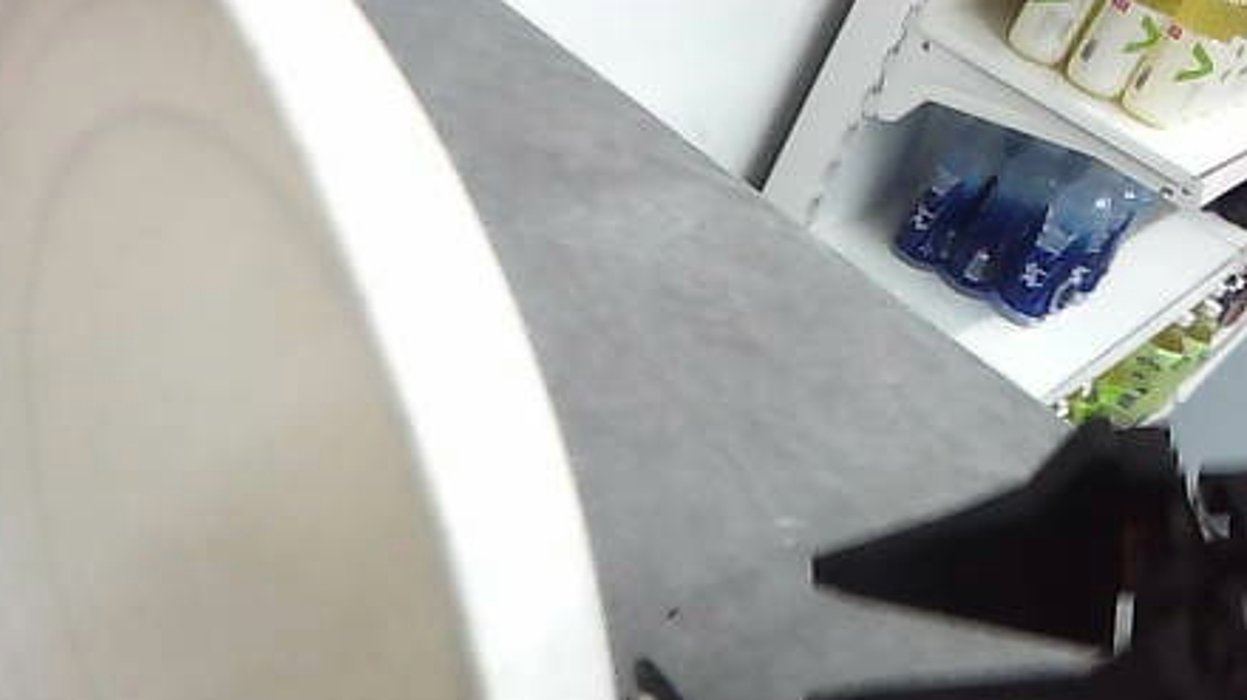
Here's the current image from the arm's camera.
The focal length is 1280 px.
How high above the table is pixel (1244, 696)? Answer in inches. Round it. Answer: About 9 inches
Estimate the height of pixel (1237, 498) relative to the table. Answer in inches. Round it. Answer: About 9 inches
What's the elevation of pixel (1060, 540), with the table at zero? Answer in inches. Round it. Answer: About 8 inches
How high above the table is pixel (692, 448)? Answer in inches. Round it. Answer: About 0 inches
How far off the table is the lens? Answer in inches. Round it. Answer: About 15 inches
